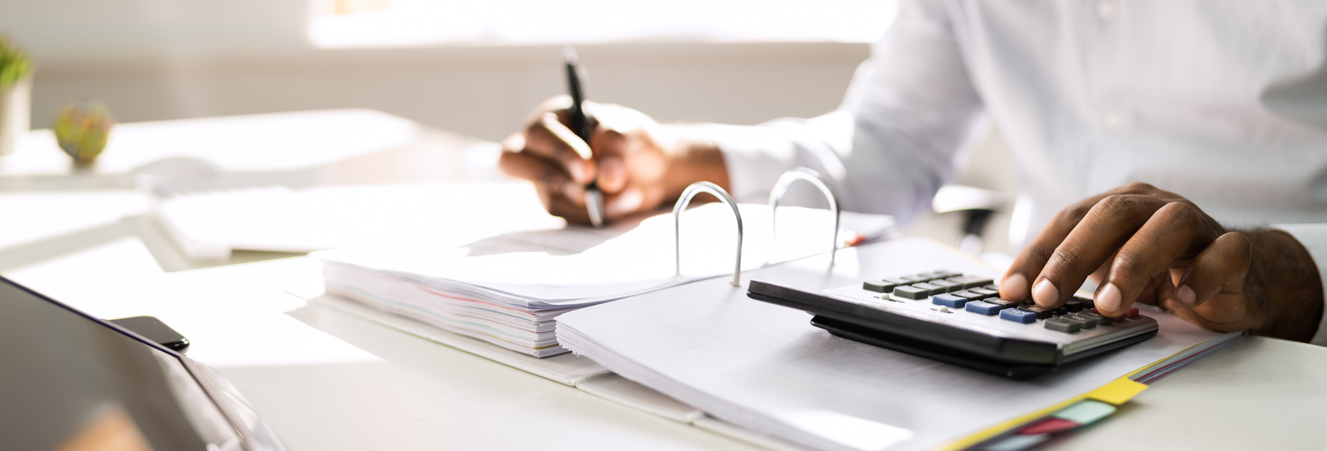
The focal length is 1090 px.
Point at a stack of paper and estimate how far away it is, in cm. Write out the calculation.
Pixel: (571, 276)
Edges: (332, 292), (889, 224)
Size in pixels = √((889 - 332)² + (292 - 224)²) = 561 px
Physical size ≈ 27.8 cm
Distance from the camera = focal length × physical size / size in pixels = 1090 × 27.8 / 561 = 54.0 cm
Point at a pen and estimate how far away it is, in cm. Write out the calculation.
Pixel: (582, 130)
Edges: (568, 45), (597, 226)
Size in pixels = √((597 - 568)² + (226 - 45)²) = 183 px
Physical size ≈ 12.7 cm
Distance from the camera = focal length × physical size / size in pixels = 1090 × 12.7 / 183 = 75.6 cm
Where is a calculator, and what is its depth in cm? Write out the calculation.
Pixel: (962, 321)
Edges: (747, 293), (1149, 337)
Size in pixels = √((1149 - 747)² + (337 - 293)²) = 404 px
Physical size ≈ 15.5 cm
Distance from the camera = focal length × physical size / size in pixels = 1090 × 15.5 / 404 = 41.8 cm
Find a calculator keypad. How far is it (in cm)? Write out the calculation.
Pixel: (986, 301)
Edges: (867, 280), (1135, 317)
Size in pixels = √((1135 - 867)² + (317 - 280)²) = 271 px
Physical size ≈ 11.1 cm
Distance from the camera = focal length × physical size / size in pixels = 1090 × 11.1 / 271 = 44.6 cm
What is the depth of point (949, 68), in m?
1.008
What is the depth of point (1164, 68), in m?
0.792
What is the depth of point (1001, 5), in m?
0.901
